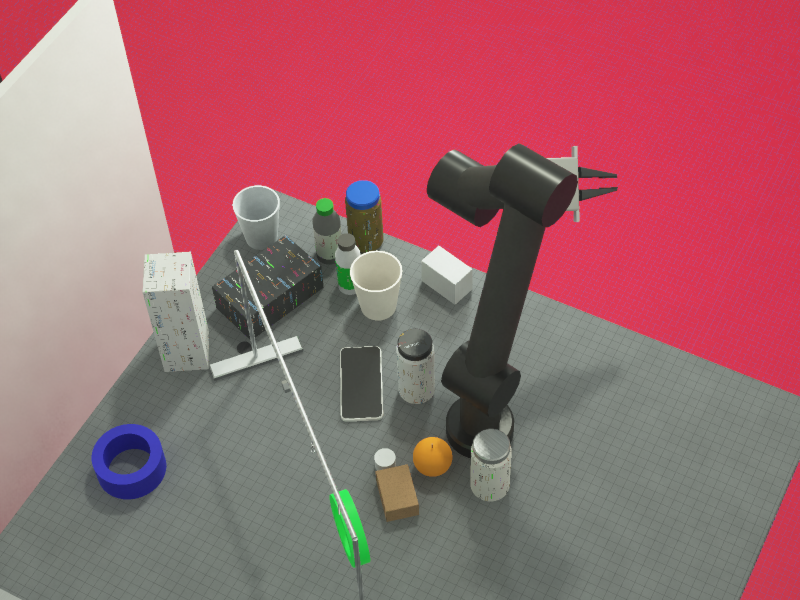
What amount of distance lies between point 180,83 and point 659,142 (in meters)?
1.260

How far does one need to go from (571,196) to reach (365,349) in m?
0.588

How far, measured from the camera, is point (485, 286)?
2220 millimetres

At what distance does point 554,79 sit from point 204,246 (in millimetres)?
1031

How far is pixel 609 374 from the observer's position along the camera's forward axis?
2.534 metres

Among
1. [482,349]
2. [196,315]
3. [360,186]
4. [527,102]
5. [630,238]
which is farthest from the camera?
[527,102]

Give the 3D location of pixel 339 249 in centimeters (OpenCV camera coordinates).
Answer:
(-10.4, -8.6, 257.2)

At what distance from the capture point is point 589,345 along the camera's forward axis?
2.571 metres

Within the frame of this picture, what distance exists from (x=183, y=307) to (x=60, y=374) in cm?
62.5

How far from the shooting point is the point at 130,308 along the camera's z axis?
10.192 ft

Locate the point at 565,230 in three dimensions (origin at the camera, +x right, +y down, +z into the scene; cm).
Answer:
(40.0, -16.8, 363.7)

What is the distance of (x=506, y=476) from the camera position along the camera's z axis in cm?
234.9

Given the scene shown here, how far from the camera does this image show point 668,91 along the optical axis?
3.903 meters

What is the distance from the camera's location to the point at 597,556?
233.4 cm

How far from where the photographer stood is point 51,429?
299.2cm

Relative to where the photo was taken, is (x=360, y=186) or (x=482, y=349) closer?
(x=482, y=349)

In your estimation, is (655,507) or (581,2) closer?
(655,507)
